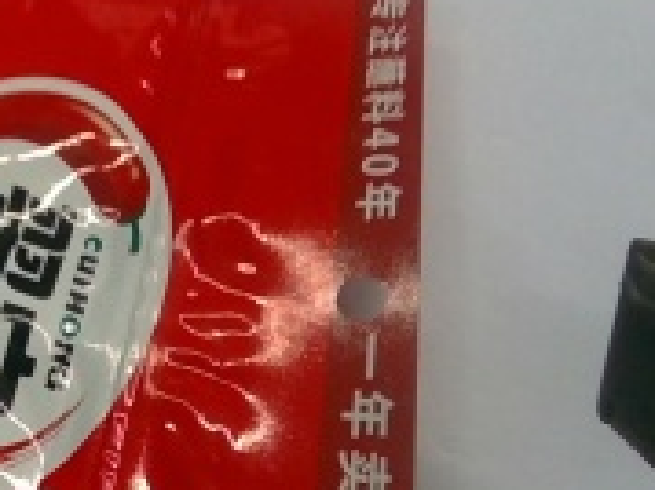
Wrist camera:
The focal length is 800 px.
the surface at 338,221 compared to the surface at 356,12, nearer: The surface at 338,221
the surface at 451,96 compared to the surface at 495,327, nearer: The surface at 495,327
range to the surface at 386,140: 15 centimetres
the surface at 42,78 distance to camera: 16 centimetres
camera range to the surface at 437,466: 14 centimetres
